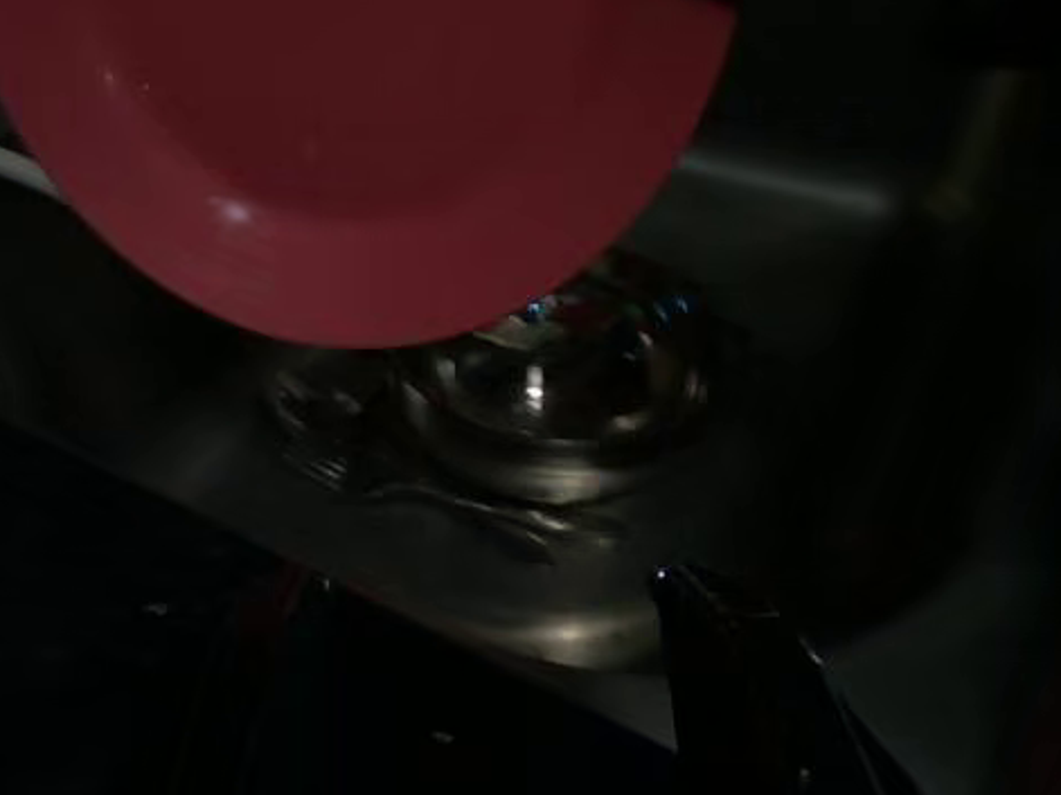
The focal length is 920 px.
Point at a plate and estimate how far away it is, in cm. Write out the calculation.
Position in the image: (352, 149)
Edge pixels: (32, 149), (681, 149)
Size in the image = 681 - 32 = 649 px
True size ~ 16.8 cm
Depth = focal length * true size / size in the image = 920 * 16.8 / 649 = 23.8 cm
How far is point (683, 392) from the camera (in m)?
0.457
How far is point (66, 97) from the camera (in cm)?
24.1
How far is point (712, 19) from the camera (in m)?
0.200
